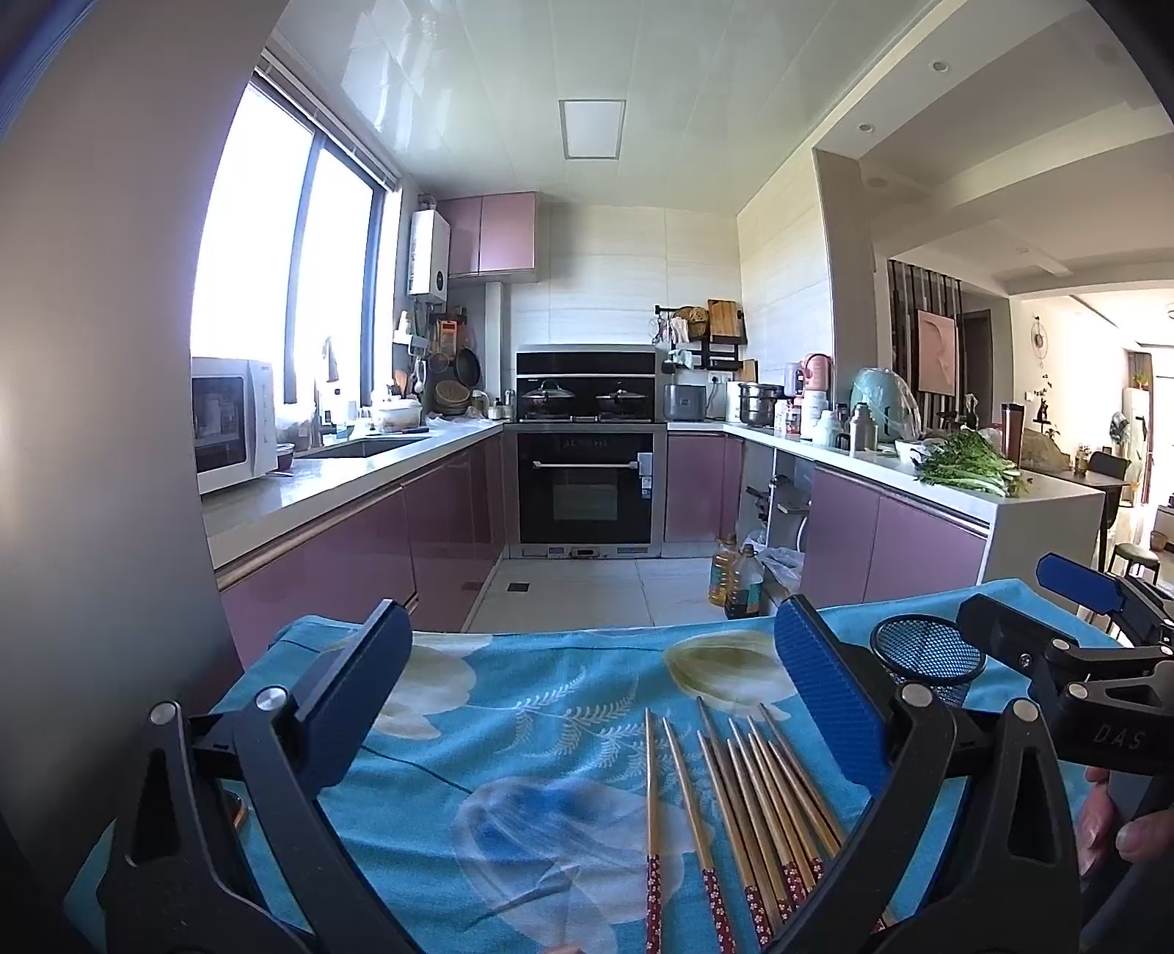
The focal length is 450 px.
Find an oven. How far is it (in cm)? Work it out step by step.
Location: (585, 488)
Endpoints: (505, 490), (665, 490)
Span in pixels = 665 - 505 = 160 px
Real span ≈ 90.3 cm
Distance = focal length · real span / span in pixels = 450 · 90.3 / 160 = 254.0 cm
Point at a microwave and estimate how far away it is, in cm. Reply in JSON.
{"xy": [234, 415], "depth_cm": 66.4}
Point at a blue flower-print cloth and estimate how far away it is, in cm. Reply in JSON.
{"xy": [486, 806], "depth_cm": 22.2}
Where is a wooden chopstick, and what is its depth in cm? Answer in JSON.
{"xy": [727, 813], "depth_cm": 21.1}
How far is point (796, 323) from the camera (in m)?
2.110
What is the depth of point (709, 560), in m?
2.566
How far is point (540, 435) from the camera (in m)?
2.501
